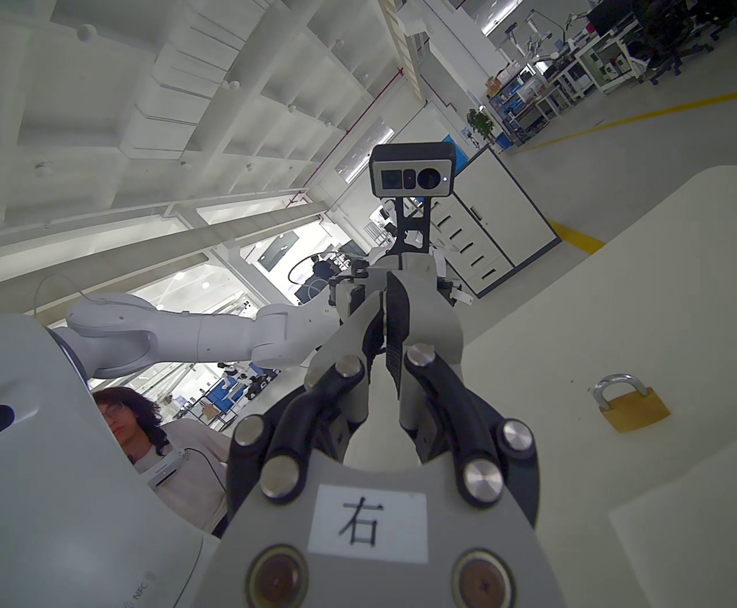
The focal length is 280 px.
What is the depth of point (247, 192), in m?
4.955
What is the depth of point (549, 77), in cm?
421.9
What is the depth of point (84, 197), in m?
2.693
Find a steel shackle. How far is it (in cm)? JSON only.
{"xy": [615, 379], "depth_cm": 20.8}
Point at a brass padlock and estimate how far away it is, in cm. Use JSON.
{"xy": [641, 408], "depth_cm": 21.1}
